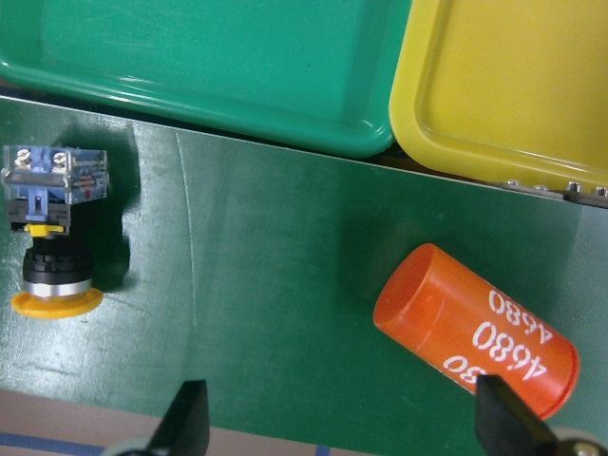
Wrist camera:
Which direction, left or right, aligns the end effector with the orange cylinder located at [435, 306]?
right

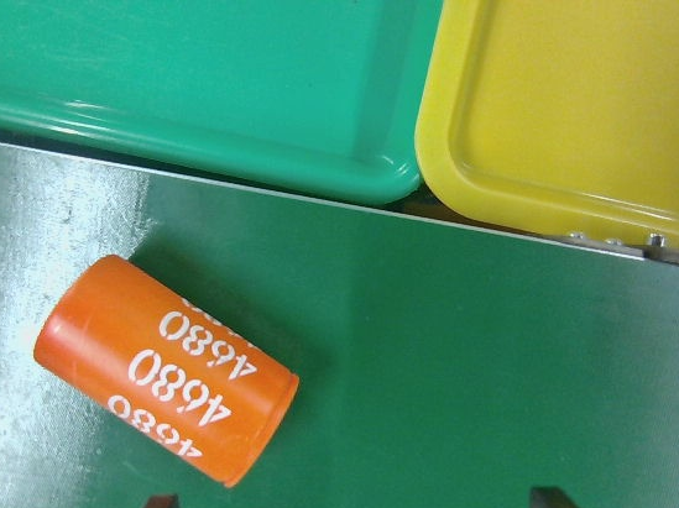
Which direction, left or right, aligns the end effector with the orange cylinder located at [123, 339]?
left

